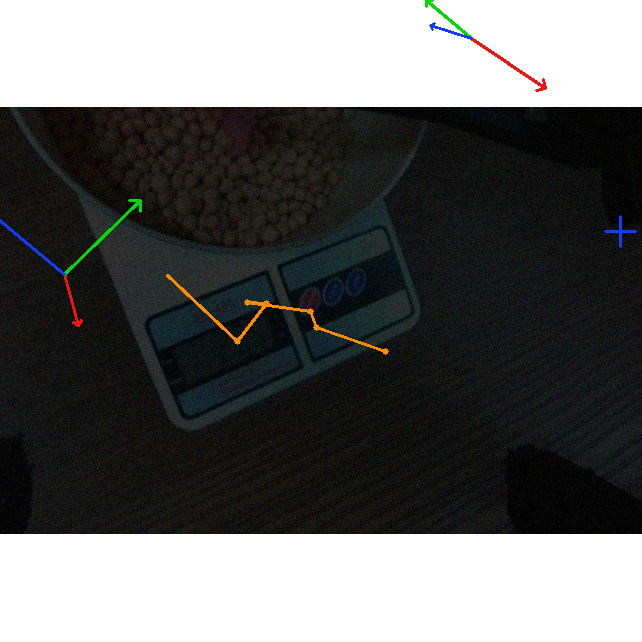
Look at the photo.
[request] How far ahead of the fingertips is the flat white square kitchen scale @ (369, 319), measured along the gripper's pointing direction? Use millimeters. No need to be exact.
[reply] 179 millimetres
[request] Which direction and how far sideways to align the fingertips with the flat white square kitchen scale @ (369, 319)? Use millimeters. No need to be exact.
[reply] right by 48 millimetres
